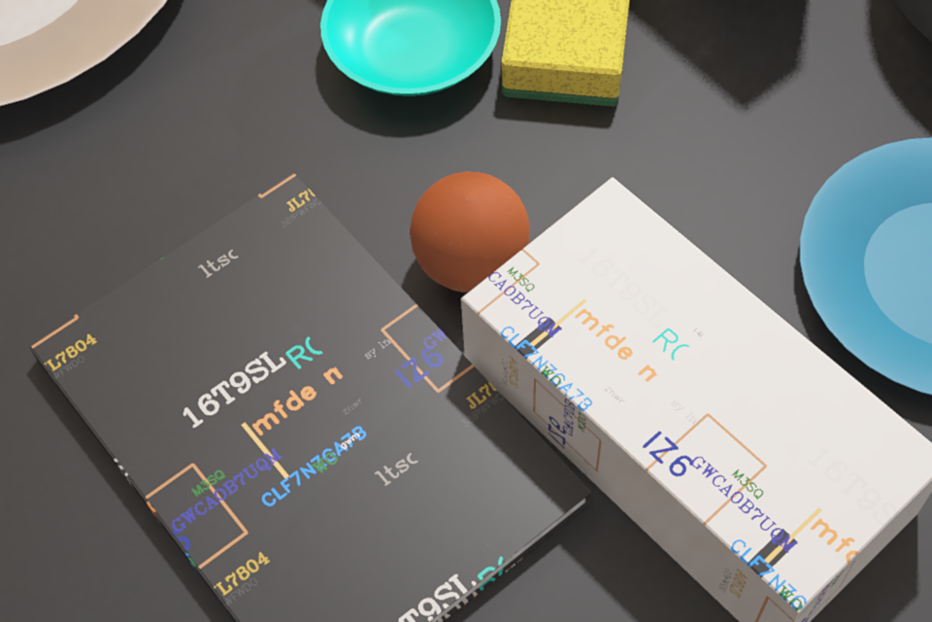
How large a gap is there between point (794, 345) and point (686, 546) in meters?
0.10

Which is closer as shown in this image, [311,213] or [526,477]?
[526,477]

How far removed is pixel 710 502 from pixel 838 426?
0.212 feet

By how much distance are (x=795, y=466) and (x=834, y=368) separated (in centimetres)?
4.9

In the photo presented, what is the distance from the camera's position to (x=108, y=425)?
25.83 inches

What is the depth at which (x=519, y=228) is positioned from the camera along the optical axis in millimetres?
669

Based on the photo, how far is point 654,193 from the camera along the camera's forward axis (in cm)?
72.7

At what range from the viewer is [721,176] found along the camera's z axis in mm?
731

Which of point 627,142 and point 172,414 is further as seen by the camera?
point 627,142

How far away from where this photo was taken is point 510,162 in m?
0.74

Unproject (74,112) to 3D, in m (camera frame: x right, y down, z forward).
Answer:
(-0.206, -0.105, 0.764)

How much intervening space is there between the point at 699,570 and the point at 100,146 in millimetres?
375

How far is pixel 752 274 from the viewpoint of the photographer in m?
0.70

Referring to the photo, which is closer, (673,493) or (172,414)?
(673,493)

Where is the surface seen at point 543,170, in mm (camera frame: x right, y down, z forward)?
(39, -71, 736)

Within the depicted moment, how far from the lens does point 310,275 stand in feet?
2.27

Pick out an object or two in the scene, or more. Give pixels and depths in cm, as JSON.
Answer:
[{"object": "ball", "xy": [467, 228], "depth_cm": 65.7}, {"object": "box", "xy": [696, 408], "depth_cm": 60.3}]

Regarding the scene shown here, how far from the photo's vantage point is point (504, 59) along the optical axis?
73.7 centimetres
